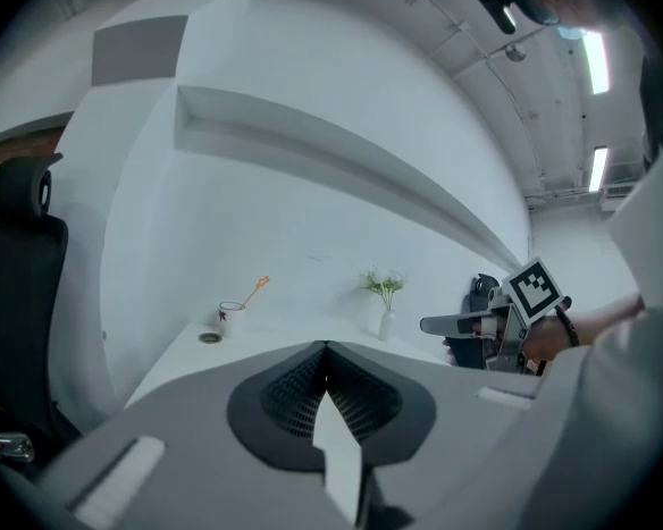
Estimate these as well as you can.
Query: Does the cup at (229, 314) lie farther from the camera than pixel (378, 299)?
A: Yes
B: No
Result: B
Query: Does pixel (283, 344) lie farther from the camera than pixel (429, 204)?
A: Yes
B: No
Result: B
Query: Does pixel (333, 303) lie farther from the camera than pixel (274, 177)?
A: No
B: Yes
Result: B
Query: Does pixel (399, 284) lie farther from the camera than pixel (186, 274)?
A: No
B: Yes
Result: B
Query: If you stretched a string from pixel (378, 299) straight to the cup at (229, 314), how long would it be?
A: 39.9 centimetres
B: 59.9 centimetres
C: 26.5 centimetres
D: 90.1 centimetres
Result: B
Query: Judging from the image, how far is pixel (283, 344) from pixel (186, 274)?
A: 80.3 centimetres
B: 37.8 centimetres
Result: B
